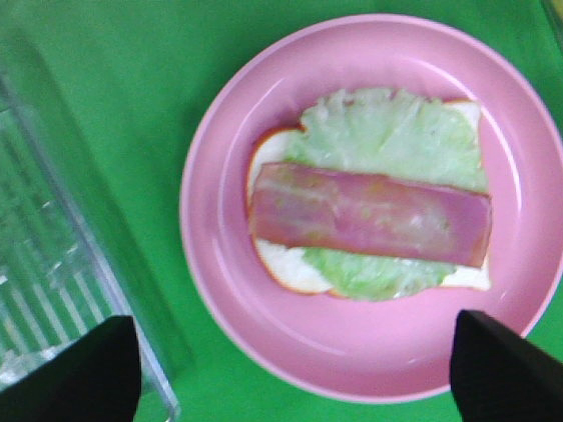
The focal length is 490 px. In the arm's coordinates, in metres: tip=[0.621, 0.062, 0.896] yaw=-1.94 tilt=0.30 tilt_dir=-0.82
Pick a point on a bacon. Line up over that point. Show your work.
Bacon: at (304, 205)
Spot straight below the gripper: (250, 250)
Gap right in the image ≈ 0.025 m
Gap up in the image ≈ 0.026 m
Image right, in the arm's axes = (cos(yaw), sin(yaw)) = (cos(-1.94), sin(-1.94)) = (-0.361, -0.933)
Image up, in the arm's axes = (-sin(yaw), cos(yaw)) = (0.933, -0.361)
Move = gap right * image right + gap up * image up = 0.025 * (-0.361, -0.933) + 0.026 * (0.933, -0.361) = (0.015, -0.033) m
Target = tip + move = (0.621, 0.062) + (0.015, -0.033) = (0.636, 0.029) m
Length of the move = sqrt(0.015^2 + (-0.033)^2) = 0.036 m
Lined up before moving (within 0.02 m)? 0.036 >= 0.02, so no
